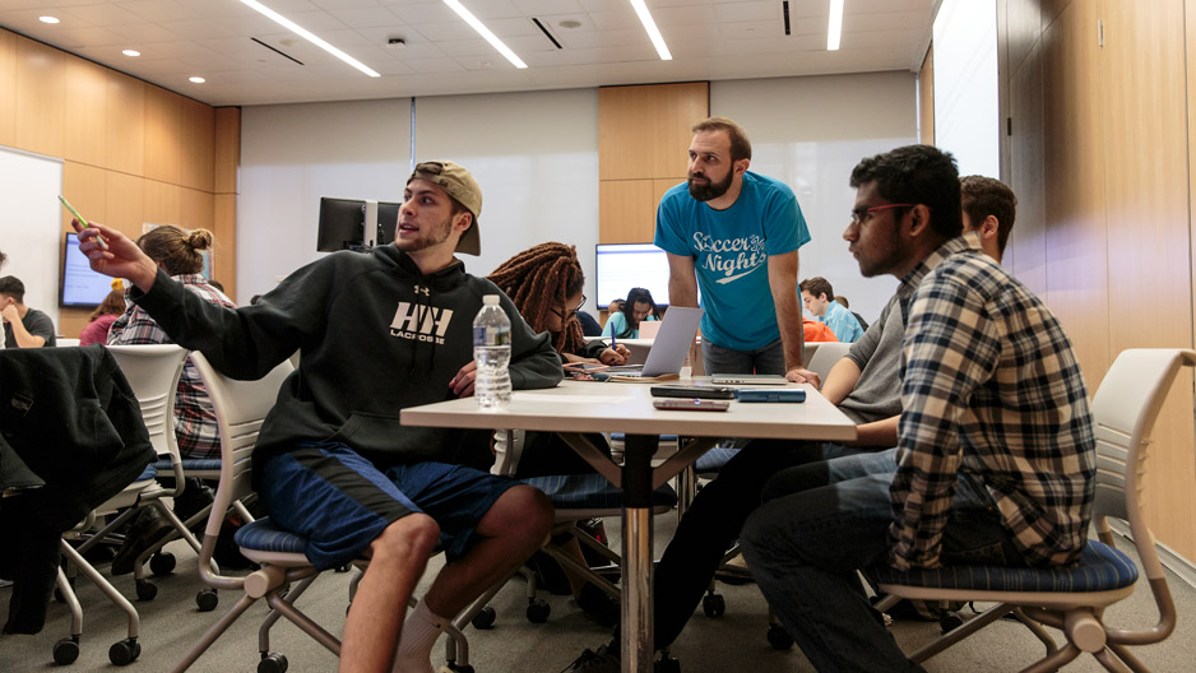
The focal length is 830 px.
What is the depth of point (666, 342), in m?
2.137
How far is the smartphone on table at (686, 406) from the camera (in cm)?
135.6
